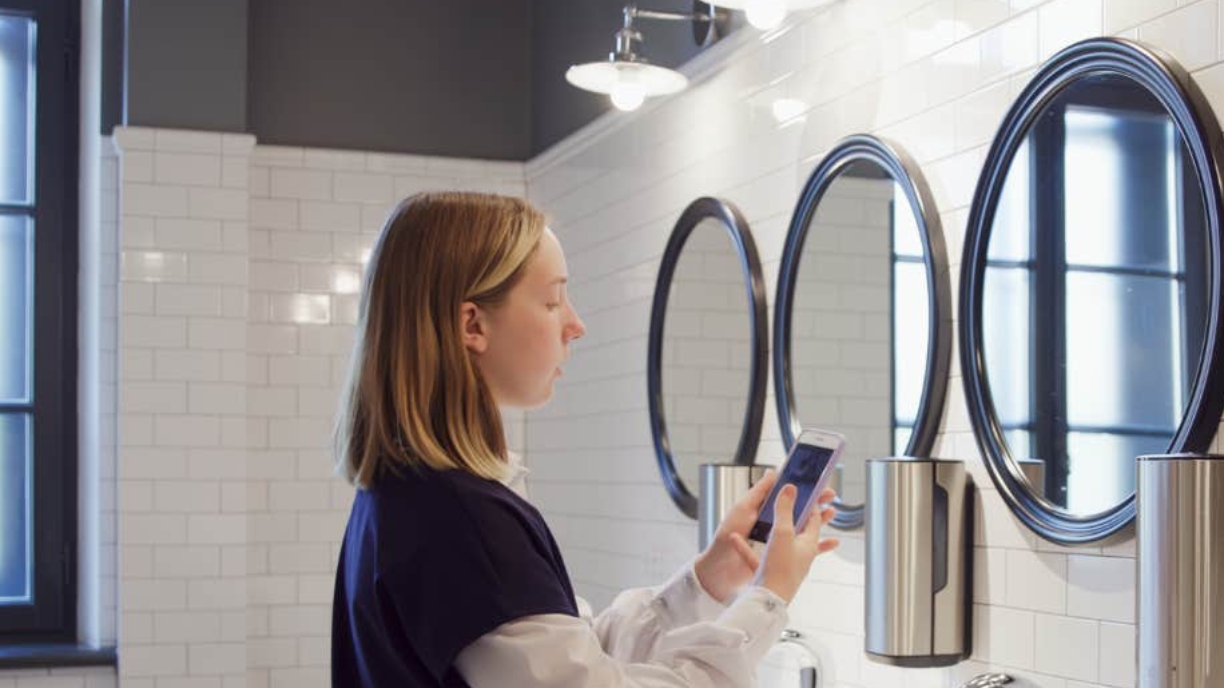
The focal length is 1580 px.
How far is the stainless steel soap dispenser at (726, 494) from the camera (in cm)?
300.0
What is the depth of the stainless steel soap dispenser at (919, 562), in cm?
237.7
